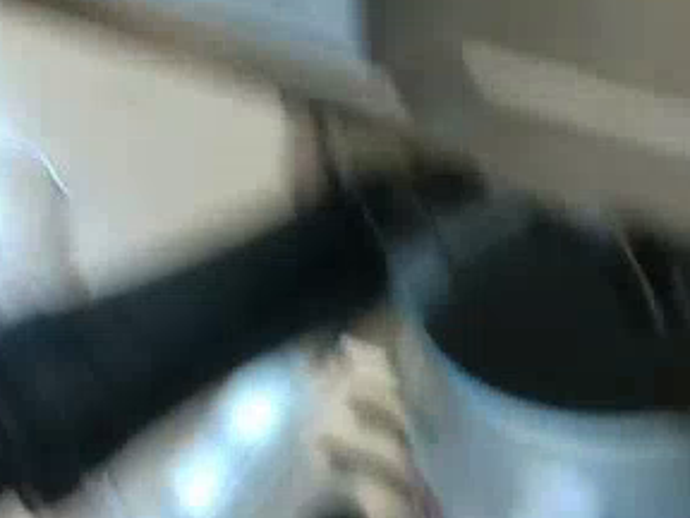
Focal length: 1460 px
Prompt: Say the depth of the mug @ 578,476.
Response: About 10.8 inches

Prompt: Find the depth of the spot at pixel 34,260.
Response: About 21.2 inches

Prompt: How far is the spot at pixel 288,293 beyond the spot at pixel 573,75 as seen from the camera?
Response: About 1.7 inches

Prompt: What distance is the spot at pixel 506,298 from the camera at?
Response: About 11.3 inches

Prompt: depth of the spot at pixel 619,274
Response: About 11.2 inches

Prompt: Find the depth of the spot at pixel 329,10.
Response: About 8.1 inches

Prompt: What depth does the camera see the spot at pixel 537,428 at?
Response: About 10.8 inches

